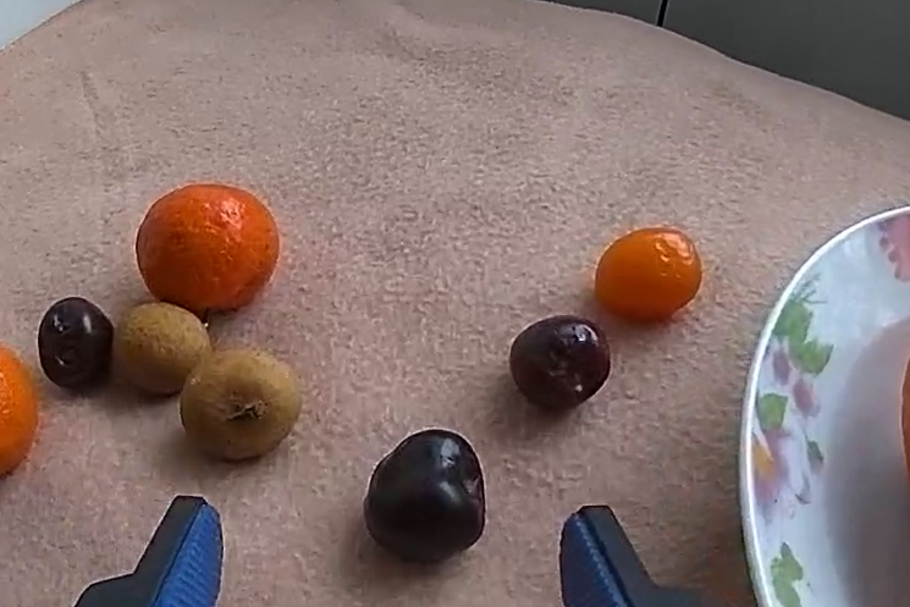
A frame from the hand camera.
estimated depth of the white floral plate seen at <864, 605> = 122 mm
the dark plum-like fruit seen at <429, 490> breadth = 24 mm
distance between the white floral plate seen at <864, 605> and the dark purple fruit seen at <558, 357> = 88 mm
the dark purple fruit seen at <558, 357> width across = 23 mm
